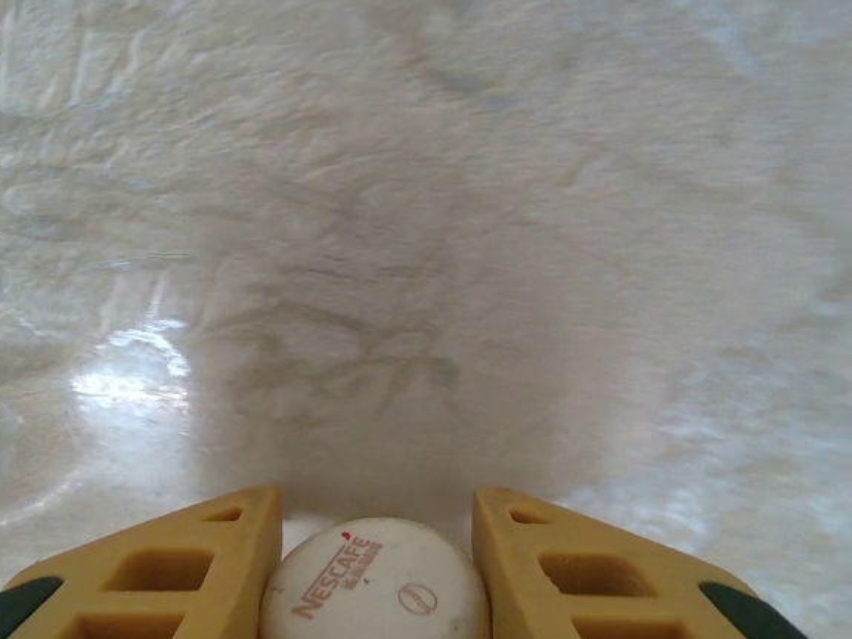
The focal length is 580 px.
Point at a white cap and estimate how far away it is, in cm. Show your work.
Location: (377, 596)
Endpoints: (266, 589), (483, 589)
Span in pixels = 483 - 266 = 217 px
Actual span ≈ 2.8 cm
Distance = focal length × actual span / span in pixels = 580 × 2.8 / 217 = 7.5 cm
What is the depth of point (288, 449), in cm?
9.2
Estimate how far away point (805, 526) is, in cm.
9.8
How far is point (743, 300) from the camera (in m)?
0.081
